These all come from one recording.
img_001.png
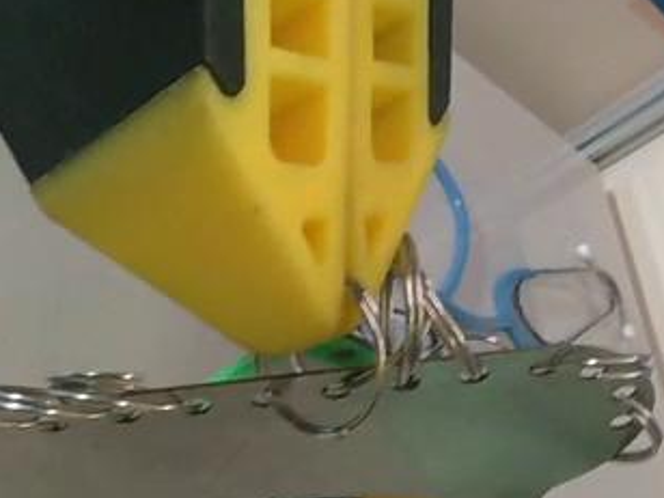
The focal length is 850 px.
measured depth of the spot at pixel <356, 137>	111 mm
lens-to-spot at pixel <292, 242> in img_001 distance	100 mm
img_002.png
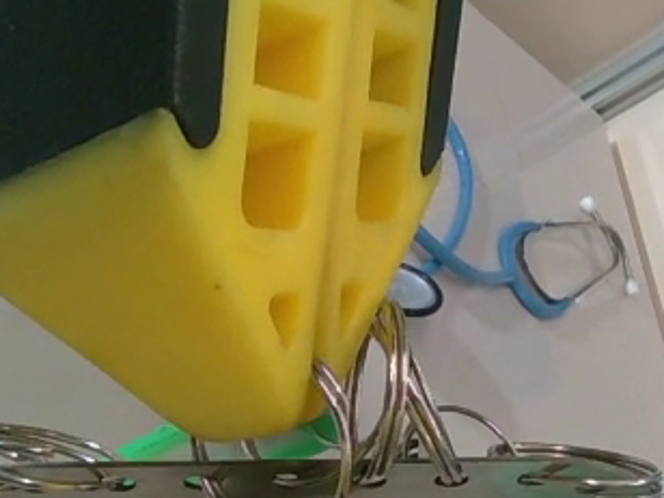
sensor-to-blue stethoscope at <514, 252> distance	543 mm
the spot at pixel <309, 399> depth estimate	93 mm
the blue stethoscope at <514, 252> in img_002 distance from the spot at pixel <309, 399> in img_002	466 mm
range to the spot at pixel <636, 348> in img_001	689 mm
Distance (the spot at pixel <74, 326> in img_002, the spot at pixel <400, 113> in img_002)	45 mm
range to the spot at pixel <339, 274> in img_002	95 mm
